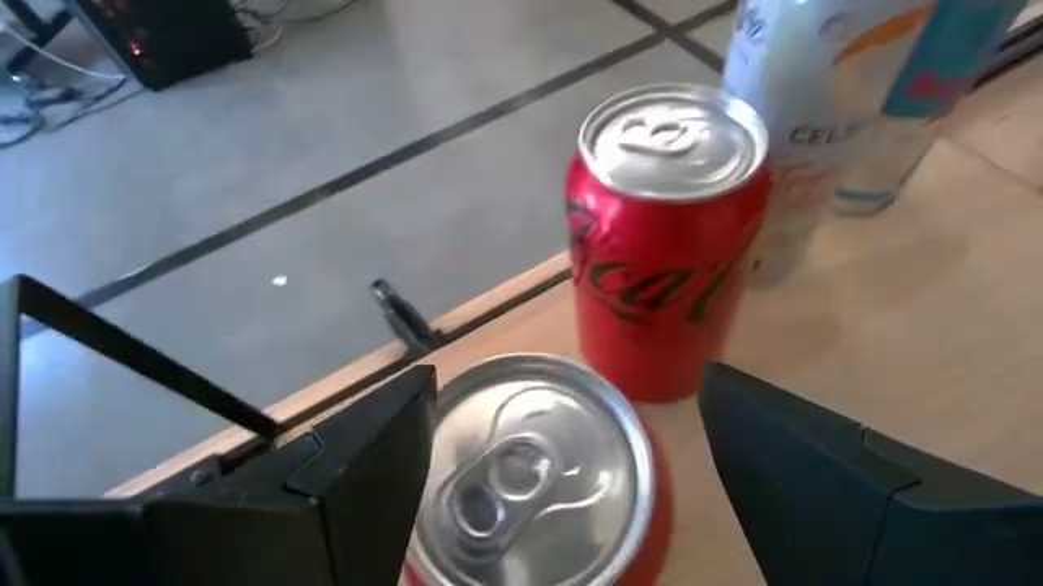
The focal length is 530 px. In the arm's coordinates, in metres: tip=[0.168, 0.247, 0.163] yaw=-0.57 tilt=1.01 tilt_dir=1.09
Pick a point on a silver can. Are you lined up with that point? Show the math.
Silver can: pixel (538, 502)
Going straight down, the gripper lands at: (573, 391)
Offset right in the picture ≈ -0.008 m
Offset up in the picture ≈ -0.021 m
Picture right, in the arm's axes = (cos(yaw), sin(yaw)) = (cos(-0.57), sin(-0.57)) = (0.842, -0.540)
Picture up, in the arm's axes = (-sin(yaw), cos(yaw)) = (0.540, 0.842)
Move = offset right * picture right + offset up * picture up = -0.008 * (0.842, -0.540) + (-0.021) * (0.540, 0.842) = (-0.018, -0.013) m
New position = tip + move = (0.168, 0.247) + (-0.018, -0.013) = (0.150, 0.234) m
Distance to move = sqrt((-0.018)^2 + (-0.013)^2) = 0.022 m
Lined up (within 0.02 m)? 0.022 >= 0.02, so no
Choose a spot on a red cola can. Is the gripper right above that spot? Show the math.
Red cola can: pixel (668, 186)
Going straight down, the gripper lands at: (573, 391)
Offset right in the picture ≈ 0.031 m
Offset up in the picture ≈ 0.064 m
Picture right, in the arm's axes = (cos(yaw), sin(yaw)) = (cos(-0.57), sin(-0.57)) = (0.842, -0.540)
Picture up, in the arm's axes = (-sin(yaw), cos(yaw)) = (0.540, 0.842)
Move = offset right * picture right + offset up * picture up = 0.031 * (0.842, -0.540) + 0.064 * (0.540, 0.842) = (0.061, 0.037) m
New position = tip + move = (0.168, 0.247) + (0.061, 0.037) = (0.229, 0.284) m
Distance to move = sqrt(0.061^2 + 0.037^2) = 0.071 m
Lined up (within 0.02 m)? 0.071 >= 0.02, so no
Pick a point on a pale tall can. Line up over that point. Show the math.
Pale tall can: pixel (820, 49)
Going straight down, the gripper lands at: (573, 391)
Offset right in the picture ≈ 0.083 m
Offset up in the picture ≈ 0.108 m
Picture right, in the arm's axes = (cos(yaw), sin(yaw)) = (cos(-0.57), sin(-0.57)) = (0.842, -0.540)
Picture up, in the arm's axes = (-sin(yaw), cos(yaw)) = (0.540, 0.842)
Move = offset right * picture right + offset up * picture up = 0.083 * (0.842, -0.540) + 0.108 * (0.540, 0.842) = (0.128, 0.046) m
New position = tip + move = (0.168, 0.247) + (0.128, 0.046) = (0.296, 0.293) m
Distance to move = sqrt(0.128^2 + 0.046^2) = 0.136 m
Lined up before the move (within 0.02 m)? 0.136 >= 0.02, so no
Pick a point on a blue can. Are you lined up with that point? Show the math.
Blue can: pixel (936, 91)
Going straight down, the gripper lands at: (573, 391)
Offset right in the picture ≈ 0.158 m
Offset up in the picture ≈ 0.151 m
Picture right, in the arm's axes = (cos(yaw), sin(yaw)) = (cos(-0.57), sin(-0.57)) = (0.842, -0.540)
Picture up, in the arm's axes = (-sin(yaw), cos(yaw)) = (0.540, 0.842)
Move = offset right * picture right + offset up * picture up = 0.158 * (0.842, -0.540) + 0.151 * (0.540, 0.842) = (0.215, 0.042) m
New position = tip + move = (0.168, 0.247) + (0.215, 0.042) = (0.383, 0.289) m
Distance to move = sqrt(0.215^2 + 0.042^2) = 0.219 m
Lined up (within 0.02 m)? 0.219 >= 0.02, so no
